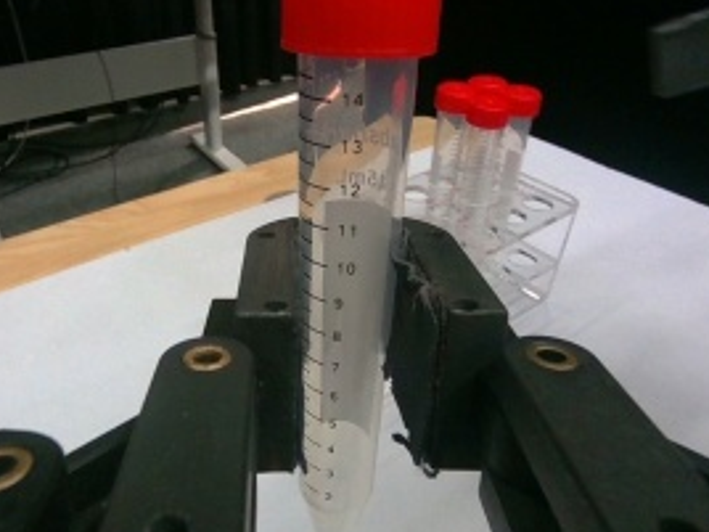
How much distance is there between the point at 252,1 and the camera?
7.188ft

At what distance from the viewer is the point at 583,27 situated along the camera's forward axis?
1072 millimetres

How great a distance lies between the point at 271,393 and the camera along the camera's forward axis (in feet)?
0.258

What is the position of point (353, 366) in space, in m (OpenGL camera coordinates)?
(0.000, -0.016, -0.091)

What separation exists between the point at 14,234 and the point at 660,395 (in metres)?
1.568

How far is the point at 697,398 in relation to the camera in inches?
12.60

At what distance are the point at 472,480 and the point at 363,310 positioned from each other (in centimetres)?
20.9

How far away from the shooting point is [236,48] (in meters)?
2.243

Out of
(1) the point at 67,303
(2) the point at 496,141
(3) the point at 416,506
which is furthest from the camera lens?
(1) the point at 67,303

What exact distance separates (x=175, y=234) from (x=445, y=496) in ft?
0.851

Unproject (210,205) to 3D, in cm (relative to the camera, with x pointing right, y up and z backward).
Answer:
(-12.5, 5.2, -48.5)

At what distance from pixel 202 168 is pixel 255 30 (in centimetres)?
78.1

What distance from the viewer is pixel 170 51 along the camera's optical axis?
5.430ft

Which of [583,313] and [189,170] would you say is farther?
[189,170]

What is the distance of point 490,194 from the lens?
1.101 feet

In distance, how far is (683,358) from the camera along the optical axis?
343mm

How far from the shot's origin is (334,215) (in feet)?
0.250

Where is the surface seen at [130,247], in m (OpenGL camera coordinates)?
(-0.158, 0.013, -0.392)

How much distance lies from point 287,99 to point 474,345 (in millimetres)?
2416

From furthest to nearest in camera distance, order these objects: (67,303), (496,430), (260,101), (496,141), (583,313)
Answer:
1. (260,101)
2. (583,313)
3. (67,303)
4. (496,141)
5. (496,430)

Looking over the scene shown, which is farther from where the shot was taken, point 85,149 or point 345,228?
point 85,149

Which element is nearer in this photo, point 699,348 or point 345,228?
point 345,228

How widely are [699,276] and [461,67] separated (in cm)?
105.0
